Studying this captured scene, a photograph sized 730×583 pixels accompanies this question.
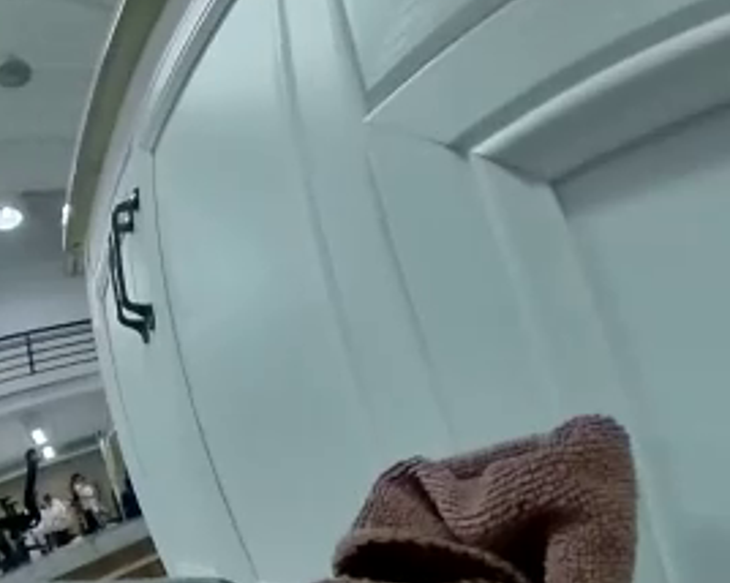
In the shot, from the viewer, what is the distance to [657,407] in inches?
2.88

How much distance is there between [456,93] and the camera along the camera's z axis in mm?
114

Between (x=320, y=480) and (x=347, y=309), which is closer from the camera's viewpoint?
(x=347, y=309)

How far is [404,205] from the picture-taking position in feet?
0.418

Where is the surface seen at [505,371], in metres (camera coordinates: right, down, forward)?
(0.035, 0.020, 0.101)

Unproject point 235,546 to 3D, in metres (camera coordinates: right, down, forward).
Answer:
(-0.109, 0.174, 0.285)

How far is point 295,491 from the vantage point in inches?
8.12

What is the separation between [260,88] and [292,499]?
0.669 feet

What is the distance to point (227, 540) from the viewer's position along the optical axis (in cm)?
29.7

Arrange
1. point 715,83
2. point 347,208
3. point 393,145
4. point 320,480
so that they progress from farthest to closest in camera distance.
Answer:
point 320,480 → point 347,208 → point 393,145 → point 715,83

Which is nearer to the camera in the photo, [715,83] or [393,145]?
[715,83]

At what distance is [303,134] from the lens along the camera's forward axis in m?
0.178

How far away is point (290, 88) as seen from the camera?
0.190 metres

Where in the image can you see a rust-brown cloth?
(510,557)

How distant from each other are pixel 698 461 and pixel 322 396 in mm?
145

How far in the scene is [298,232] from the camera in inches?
7.33

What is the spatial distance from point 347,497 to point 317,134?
0.473ft

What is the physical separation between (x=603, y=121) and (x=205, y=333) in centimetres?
25.3
